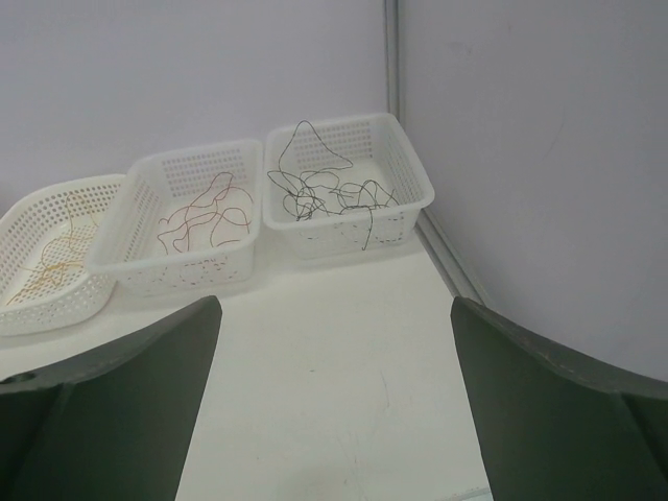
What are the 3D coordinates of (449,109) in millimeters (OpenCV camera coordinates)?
(180, -232, 641)

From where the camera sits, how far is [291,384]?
0.520m

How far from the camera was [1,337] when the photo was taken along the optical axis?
25.29 inches

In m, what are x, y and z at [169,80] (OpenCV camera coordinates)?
(-0.309, -0.327, 0.754)

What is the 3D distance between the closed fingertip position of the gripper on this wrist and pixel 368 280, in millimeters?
494

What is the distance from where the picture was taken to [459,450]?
0.438m

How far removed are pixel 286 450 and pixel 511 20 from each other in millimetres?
540

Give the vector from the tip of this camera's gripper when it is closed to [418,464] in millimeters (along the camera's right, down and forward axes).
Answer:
(89, 205, 282)

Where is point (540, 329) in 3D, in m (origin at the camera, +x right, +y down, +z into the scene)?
(0.260, 0.093, 0.514)

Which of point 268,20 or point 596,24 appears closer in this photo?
point 596,24

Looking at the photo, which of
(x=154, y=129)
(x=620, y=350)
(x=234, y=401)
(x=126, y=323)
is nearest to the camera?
(x=620, y=350)

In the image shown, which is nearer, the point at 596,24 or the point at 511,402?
the point at 511,402

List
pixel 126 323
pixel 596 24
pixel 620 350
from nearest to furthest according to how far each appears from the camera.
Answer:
pixel 596 24
pixel 620 350
pixel 126 323

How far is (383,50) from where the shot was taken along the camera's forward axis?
0.799 m

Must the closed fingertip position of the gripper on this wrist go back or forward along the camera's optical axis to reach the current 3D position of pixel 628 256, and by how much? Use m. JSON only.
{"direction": "forward", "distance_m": 0.204}

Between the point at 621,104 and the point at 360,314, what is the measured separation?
38.8 cm

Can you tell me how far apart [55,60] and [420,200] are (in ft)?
2.184

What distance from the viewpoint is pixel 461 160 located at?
2.073 feet

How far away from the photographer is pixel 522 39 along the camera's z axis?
43.1 cm

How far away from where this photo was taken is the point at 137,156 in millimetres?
832

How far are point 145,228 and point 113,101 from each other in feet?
0.799

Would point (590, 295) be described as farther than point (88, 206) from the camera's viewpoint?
No

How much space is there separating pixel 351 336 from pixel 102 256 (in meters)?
0.402

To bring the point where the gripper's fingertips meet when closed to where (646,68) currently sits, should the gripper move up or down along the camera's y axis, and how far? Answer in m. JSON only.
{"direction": "up", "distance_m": 0.159}

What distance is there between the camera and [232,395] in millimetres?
518

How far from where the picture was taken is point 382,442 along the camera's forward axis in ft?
1.488

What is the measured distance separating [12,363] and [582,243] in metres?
0.777
